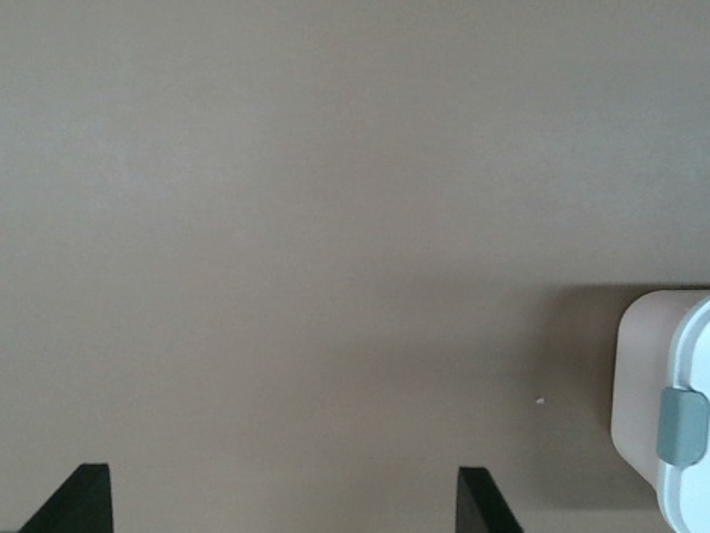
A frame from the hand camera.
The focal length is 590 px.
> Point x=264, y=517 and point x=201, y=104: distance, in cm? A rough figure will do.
About 45 centimetres
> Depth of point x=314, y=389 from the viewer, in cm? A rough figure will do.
About 63 centimetres
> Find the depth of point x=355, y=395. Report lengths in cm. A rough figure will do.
About 64 centimetres
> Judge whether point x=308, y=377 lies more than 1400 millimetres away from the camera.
No
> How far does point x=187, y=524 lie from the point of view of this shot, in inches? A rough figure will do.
About 25 inches
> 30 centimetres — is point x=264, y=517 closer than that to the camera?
No
